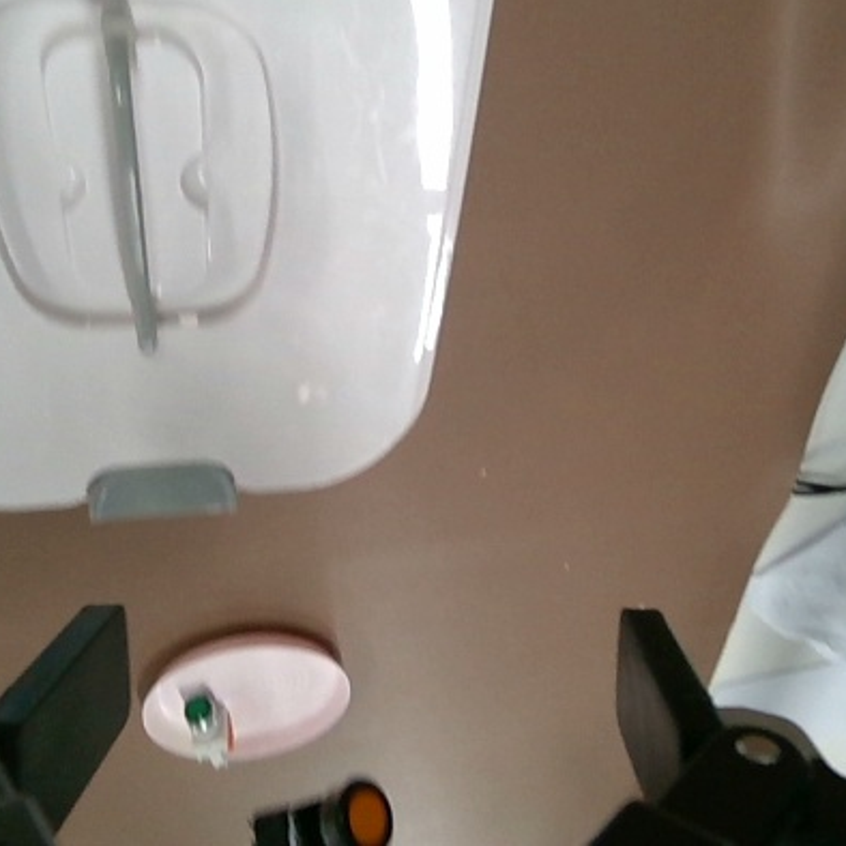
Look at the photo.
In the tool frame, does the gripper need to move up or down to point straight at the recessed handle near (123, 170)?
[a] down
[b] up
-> b
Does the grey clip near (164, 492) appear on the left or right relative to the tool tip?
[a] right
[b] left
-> b
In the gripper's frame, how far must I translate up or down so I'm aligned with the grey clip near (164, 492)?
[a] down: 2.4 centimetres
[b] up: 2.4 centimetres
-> a
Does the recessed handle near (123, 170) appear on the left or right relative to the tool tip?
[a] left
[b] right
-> a
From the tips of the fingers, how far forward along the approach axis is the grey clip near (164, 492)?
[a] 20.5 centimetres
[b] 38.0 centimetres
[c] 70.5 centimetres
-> a
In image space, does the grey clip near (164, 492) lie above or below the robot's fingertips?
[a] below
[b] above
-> b
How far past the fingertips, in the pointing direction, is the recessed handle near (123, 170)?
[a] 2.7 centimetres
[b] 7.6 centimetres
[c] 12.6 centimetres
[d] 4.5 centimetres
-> c
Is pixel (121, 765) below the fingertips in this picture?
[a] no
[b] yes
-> b
